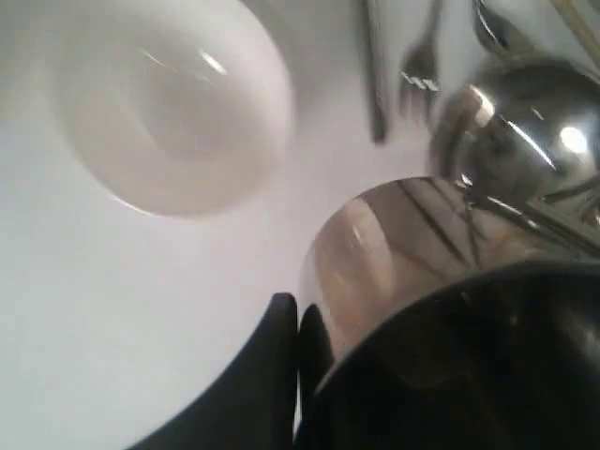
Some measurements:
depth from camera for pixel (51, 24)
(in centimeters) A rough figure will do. Around 26 cm.
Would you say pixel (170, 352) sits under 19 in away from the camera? yes
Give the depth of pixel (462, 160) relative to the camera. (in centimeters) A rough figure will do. Looks like 26 cm.
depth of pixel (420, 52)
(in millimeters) Roughly 292 mm.
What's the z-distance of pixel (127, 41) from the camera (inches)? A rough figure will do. Close to 11 in.
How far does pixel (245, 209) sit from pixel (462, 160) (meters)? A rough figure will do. That's roughly 0.13 m.
